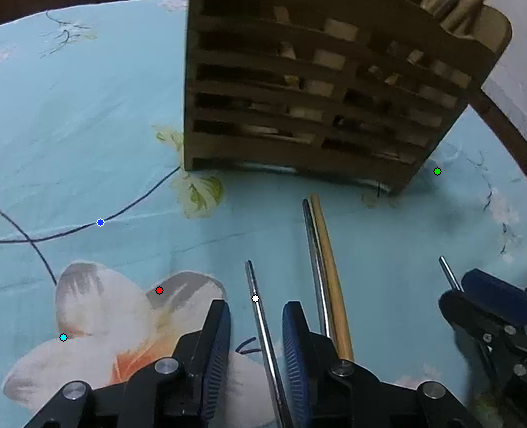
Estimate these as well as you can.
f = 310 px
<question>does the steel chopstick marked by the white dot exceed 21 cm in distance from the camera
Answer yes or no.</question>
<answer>no</answer>
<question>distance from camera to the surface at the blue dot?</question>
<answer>13.4 cm</answer>
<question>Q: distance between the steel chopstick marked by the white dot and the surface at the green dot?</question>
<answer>18.8 cm</answer>
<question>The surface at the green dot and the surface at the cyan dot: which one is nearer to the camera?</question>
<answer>the surface at the cyan dot</answer>
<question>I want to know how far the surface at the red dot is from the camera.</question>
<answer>12.3 cm</answer>
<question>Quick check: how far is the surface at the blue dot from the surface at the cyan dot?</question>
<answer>5.8 cm</answer>
